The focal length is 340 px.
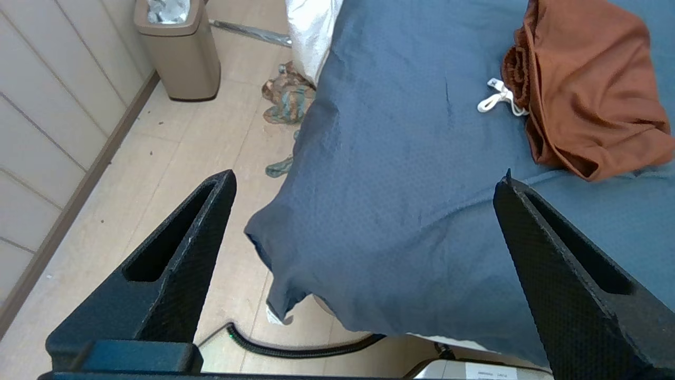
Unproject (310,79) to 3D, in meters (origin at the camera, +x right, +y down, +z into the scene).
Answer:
(-0.091, -0.380, 1.113)

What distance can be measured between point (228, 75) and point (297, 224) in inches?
37.42

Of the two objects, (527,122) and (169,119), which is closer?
(527,122)

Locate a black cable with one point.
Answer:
(295,349)

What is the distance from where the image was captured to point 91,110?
0.77 meters

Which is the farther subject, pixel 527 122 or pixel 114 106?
pixel 114 106

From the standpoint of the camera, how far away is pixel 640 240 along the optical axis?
0.40m

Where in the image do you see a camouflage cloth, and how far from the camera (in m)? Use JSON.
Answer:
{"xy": [287, 97], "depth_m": 1.138}

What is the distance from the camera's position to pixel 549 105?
44.8 centimetres

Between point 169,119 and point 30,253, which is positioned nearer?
point 30,253

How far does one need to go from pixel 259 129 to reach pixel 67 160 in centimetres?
52.1

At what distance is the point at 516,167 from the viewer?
42.4 centimetres

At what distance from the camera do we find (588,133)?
0.43 m

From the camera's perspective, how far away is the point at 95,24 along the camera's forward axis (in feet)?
2.39

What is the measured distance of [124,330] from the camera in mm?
68

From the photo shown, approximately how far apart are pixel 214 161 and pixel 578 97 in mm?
892

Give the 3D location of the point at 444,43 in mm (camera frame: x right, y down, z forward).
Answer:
(162, -233, 519)

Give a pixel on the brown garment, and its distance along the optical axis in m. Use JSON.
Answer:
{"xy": [590, 84], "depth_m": 0.449}

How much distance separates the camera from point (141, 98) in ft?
3.21

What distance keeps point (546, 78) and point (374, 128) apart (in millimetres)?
242
